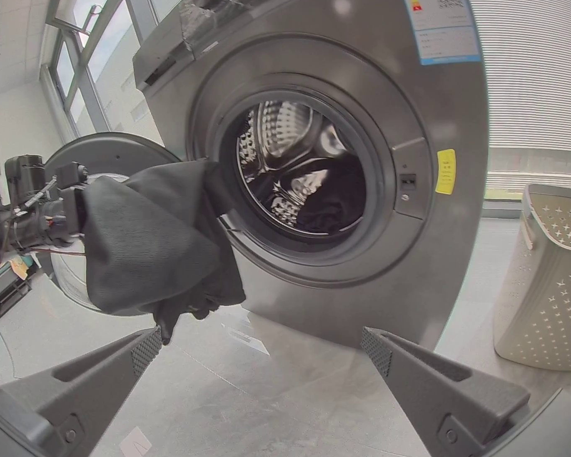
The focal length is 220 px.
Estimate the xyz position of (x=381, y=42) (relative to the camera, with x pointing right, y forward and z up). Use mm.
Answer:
(110, 179, 197)

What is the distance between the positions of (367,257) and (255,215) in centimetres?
26.3

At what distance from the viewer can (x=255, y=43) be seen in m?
0.233

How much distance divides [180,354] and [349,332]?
1.824ft

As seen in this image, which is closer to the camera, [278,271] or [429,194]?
[429,194]

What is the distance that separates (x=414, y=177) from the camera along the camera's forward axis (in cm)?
25.2

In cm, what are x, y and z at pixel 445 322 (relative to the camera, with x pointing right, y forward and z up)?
(29.9, 33.6, -17.1)

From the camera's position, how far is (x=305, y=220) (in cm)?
50.3

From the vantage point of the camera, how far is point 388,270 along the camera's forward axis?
346 mm

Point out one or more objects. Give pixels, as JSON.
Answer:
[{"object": "ribbed grey facade", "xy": [562, 67]}]

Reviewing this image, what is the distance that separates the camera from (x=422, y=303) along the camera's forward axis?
341mm

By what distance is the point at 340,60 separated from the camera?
0.693ft

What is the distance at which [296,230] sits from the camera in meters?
0.500

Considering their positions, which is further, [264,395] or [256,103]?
[264,395]

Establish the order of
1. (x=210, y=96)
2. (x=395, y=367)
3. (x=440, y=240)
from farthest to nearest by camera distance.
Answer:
1. (x=210, y=96)
2. (x=440, y=240)
3. (x=395, y=367)

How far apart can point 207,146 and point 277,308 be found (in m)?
0.462

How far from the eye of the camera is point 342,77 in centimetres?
22.5

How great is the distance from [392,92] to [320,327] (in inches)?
21.02
